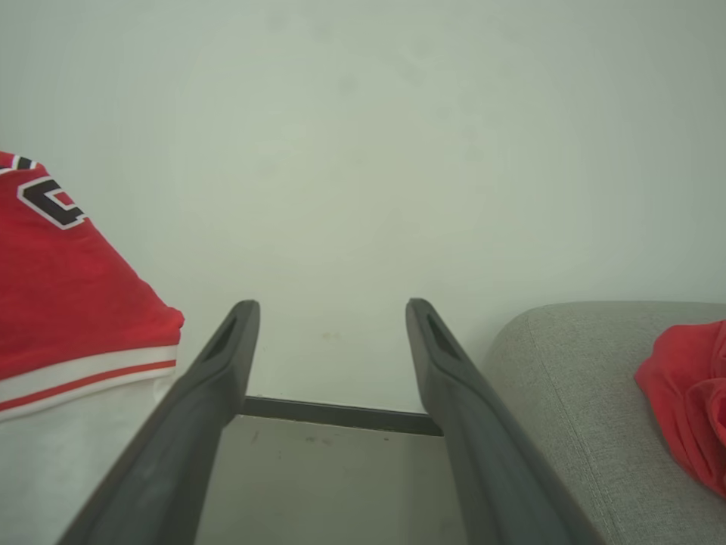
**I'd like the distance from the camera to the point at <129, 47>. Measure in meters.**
0.479

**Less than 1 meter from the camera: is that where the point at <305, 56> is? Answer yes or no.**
Yes

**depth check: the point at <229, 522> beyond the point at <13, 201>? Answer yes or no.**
Yes

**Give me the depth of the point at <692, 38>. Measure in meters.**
0.392

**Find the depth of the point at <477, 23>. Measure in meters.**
0.419

